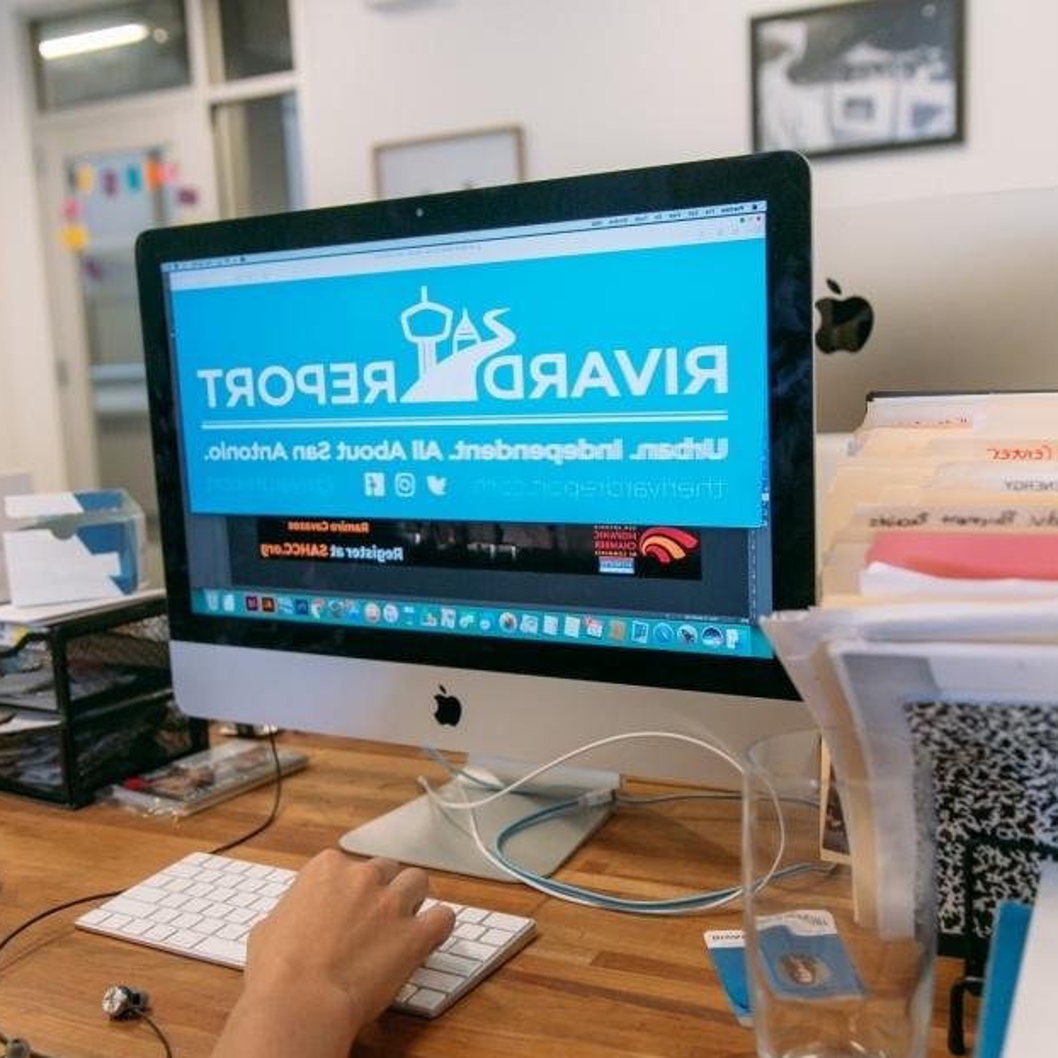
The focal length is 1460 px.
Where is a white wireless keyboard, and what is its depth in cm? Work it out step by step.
Position in the image: (250, 892)
Edges: (79, 921), (519, 948)
Apparent size = √((519 − 79)² + (948 − 921)²) = 441 px
Physical size ≈ 26.0 cm
Depth = focal length × physical size / apparent size = 1460 × 26.0 / 441 = 86.1 cm
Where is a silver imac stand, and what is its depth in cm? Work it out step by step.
Position in the image: (456, 842)
Edges: (342, 846), (613, 803)
Apparent size = √((613 − 342)² + (846 − 803)²) = 274 px
Physical size ≈ 18.3 cm
Depth = focal length × physical size / apparent size = 1460 × 18.3 / 274 = 97.5 cm
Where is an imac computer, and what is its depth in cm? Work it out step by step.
Position in the image: (490, 466)
Edges: (160, 497), (810, 436)
Apparent size = √((810 − 160)² + (497 − 436)²) = 653 px
Physical size ≈ 40.8 cm
Depth = focal length × physical size / apparent size = 1460 × 40.8 / 653 = 91.2 cm
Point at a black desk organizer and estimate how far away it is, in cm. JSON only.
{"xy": [67, 701], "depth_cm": 107.1}
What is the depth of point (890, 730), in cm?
60.2
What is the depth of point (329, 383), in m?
0.964
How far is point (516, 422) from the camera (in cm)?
89.6
